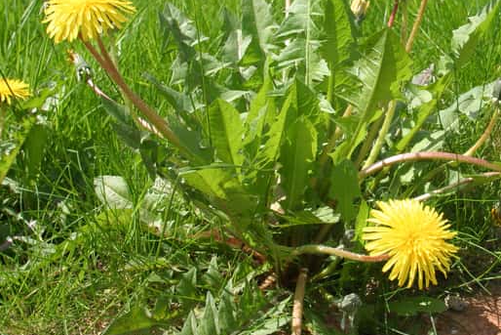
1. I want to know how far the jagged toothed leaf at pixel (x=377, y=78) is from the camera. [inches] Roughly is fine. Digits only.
24
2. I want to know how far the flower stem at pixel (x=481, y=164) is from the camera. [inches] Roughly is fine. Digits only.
24
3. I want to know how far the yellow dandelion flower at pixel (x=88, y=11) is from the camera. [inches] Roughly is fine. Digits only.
22
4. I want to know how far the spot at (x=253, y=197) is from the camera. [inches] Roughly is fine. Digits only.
24
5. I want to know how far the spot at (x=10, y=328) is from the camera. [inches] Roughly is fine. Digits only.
25
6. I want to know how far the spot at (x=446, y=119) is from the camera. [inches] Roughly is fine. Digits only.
27
